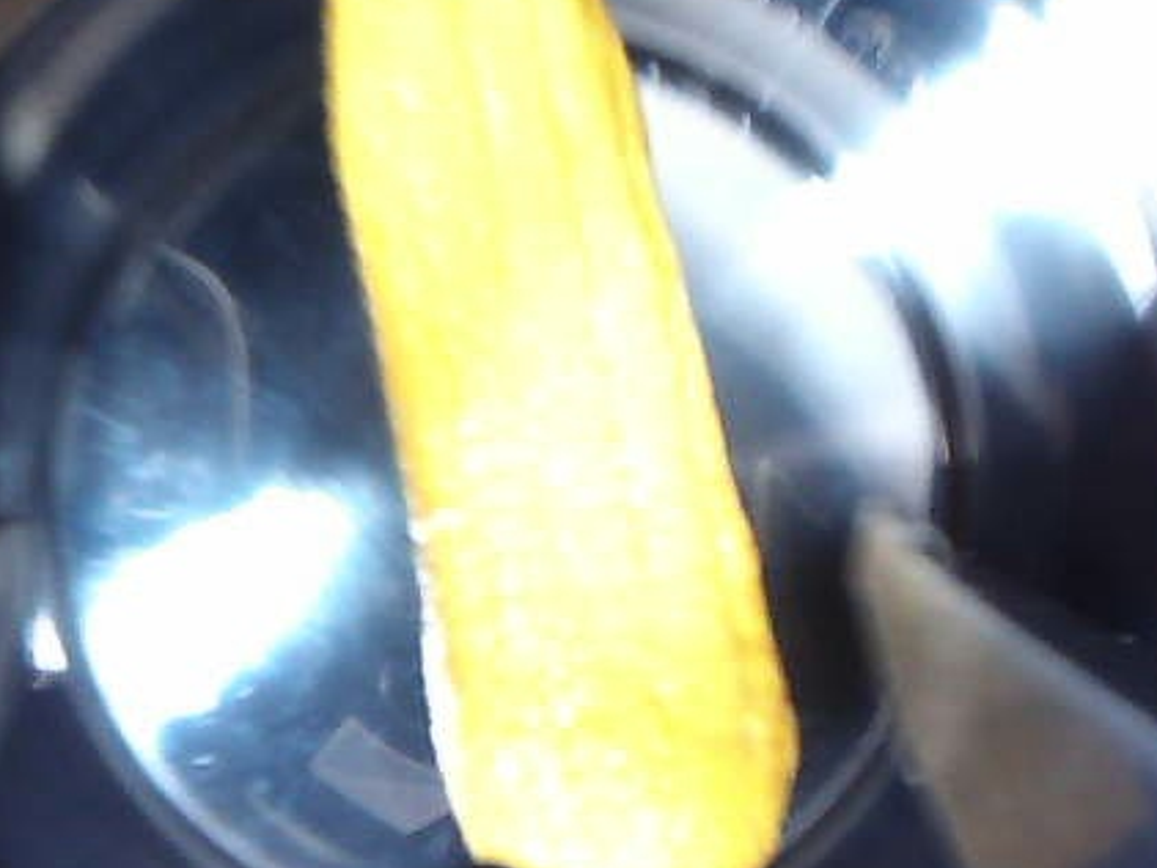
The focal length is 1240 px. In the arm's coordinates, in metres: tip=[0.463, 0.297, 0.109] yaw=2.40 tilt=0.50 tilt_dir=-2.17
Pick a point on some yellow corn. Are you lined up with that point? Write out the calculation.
Yellow corn: pixel (611, 721)
Where the gripper would land: (471, 545)
Gap right in the image ≈ 0.015 m
Gap up in the image ≈ -0.016 m
Image right, in the arm's axes = (cos(yaw), sin(yaw)) = (cos(2.40), sin(2.40)) = (-0.737, 0.675)
Image up, in the arm's axes = (-sin(yaw), cos(yaw)) = (-0.675, -0.737)
Move = gap right × image right + gap up × image up = 0.015 × (-0.737, 0.675) + (-0.016) × (-0.675, -0.737) = (0.000, 0.022) m
New position = tip + move = (0.463, 0.297) + (0.000, 0.022) = (0.463, 0.319) m
Length of the move = √(0.000² + 0.022²) = 0.022 m
Lined up (within 0.02 m)? 0.022 ≥ 0.02, so no
